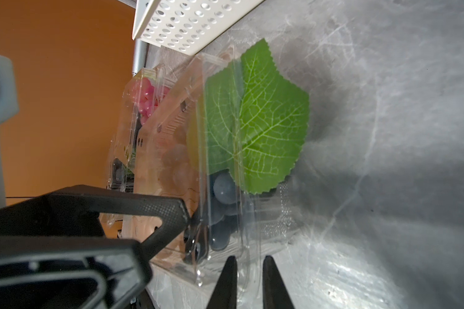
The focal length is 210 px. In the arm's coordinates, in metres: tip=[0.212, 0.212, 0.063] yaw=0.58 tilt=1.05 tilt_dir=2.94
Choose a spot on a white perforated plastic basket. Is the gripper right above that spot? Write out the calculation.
White perforated plastic basket: at (199, 1)
Spot straight below the gripper: (320, 249)
Error right in the image ≈ -0.086 m
Error up in the image ≈ 0.203 m
Image right, in the arm's axes = (cos(yaw), sin(yaw)) = (cos(0.58), sin(0.58)) = (0.836, 0.548)
Image up, in the arm's axes = (-sin(yaw), cos(yaw)) = (-0.548, 0.836)
Move = error right · image right + error up · image up = -0.086 · (0.836, 0.548) + 0.203 · (-0.548, 0.836) = (-0.183, 0.123) m
New position = tip + move = (0.212, 0.212) + (-0.183, 0.123) = (0.029, 0.335) m
Length of the move = √((-0.183)² + 0.123²) = 0.220 m
Lined up (within 0.02 m)? 0.220 ≥ 0.02, so no
